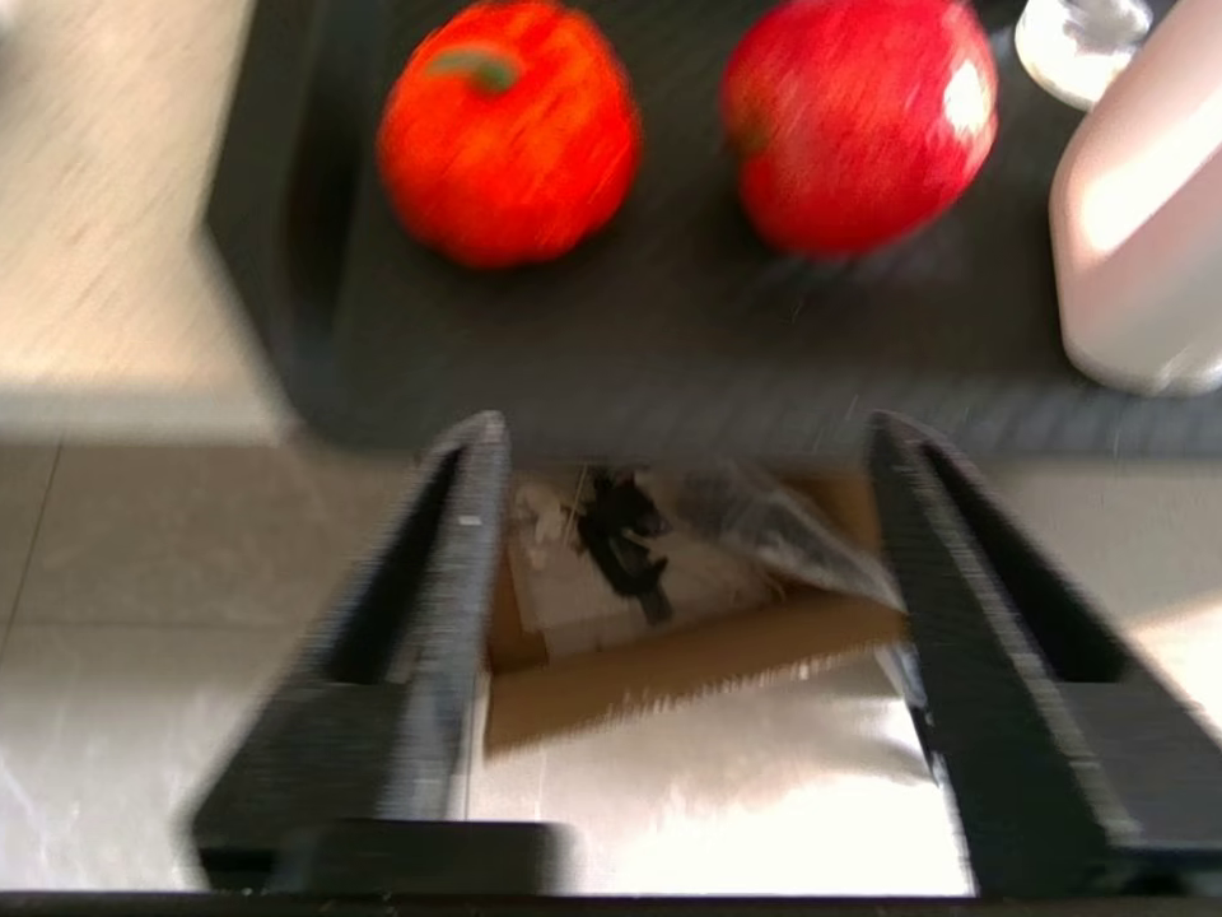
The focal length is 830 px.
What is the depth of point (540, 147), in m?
0.253
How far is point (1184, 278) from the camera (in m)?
0.230
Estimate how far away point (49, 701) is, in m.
1.043
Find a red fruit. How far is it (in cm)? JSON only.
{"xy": [858, 122], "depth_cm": 23.6}
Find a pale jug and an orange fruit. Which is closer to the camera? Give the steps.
Pale jug: at (1214, 205), depth ≈ 21.5 cm
Orange fruit: at (509, 126), depth ≈ 25.1 cm
Compare the depths: 21.5 < 25.1
Closer: pale jug
